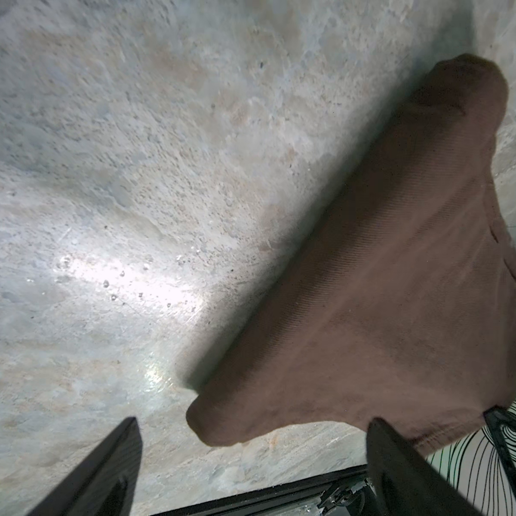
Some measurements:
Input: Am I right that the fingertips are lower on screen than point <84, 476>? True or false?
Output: False.
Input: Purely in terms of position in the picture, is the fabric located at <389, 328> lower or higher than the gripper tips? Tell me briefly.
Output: In the picture, the fabric located at <389, 328> appears higher than the gripper tips.
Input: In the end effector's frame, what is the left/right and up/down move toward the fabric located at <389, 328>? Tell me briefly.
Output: Shift 11.8 cm to the right and 6.7 cm down.
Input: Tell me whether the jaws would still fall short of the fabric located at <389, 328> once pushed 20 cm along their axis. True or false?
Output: false
